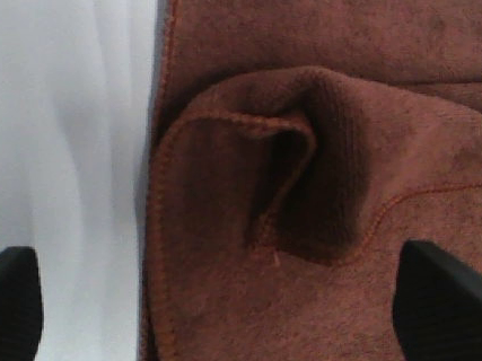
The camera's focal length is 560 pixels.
To be level with the towel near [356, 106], the gripper must still advance 0.04 meters.
To face the towel head-on, the arm should shift in its camera frame up.
The left-right offset of the towel with respect to the end effector is 0.04 meters right.
